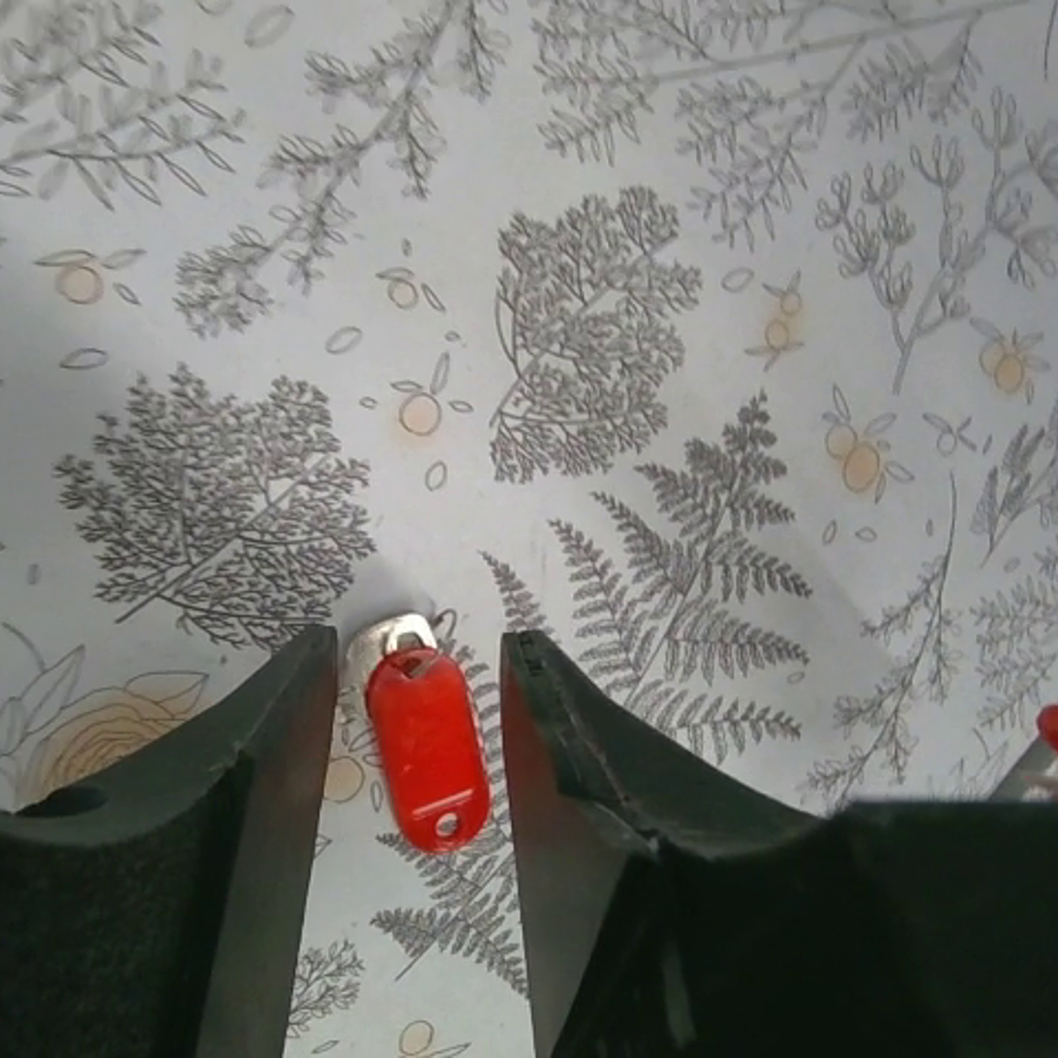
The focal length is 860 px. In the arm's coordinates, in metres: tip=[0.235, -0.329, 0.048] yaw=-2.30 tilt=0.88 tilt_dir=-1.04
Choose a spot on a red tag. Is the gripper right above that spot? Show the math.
Red tag: pixel (417, 688)
Where the gripper would land: (356, 619)
Gap right in the picture ≈ 0.011 m
Gap up in the picture ≈ -0.015 m
Picture right, in the arm's axes = (cos(yaw), sin(yaw)) = (cos(-2.30), sin(-2.30)) = (-0.666, -0.746)
Picture up, in the arm's axes = (-sin(yaw), cos(yaw)) = (0.746, -0.666)
Move = gap right · picture right + gap up · picture up = 0.011 · (-0.666, -0.746) + (-0.015) · (0.746, -0.666) = (-0.019, 0.002) m
Target = tip + move = (0.235, -0.329) + (-0.019, 0.002) = (0.216, -0.327) m
Distance to move = √((-0.019)² + 0.002²) = 0.019 m
Lined up (within 0.02 m)? 0.019 < 0.02, so yes
